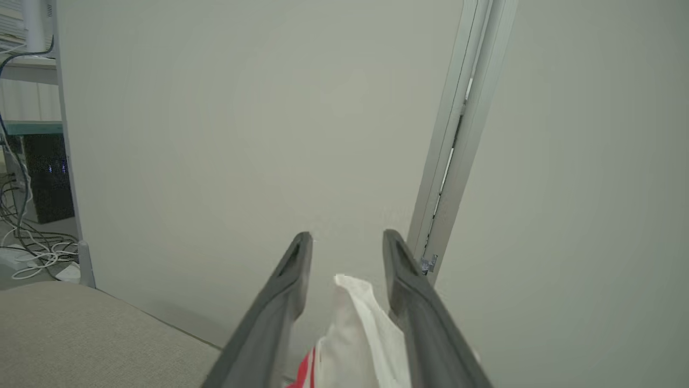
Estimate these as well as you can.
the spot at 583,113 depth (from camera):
0.350 m
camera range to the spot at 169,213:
0.656 m
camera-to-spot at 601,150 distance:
0.353 m
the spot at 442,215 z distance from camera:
0.455 m
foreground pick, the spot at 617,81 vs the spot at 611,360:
the spot at 617,81
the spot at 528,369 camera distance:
0.459 m
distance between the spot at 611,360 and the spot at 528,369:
0.124 m
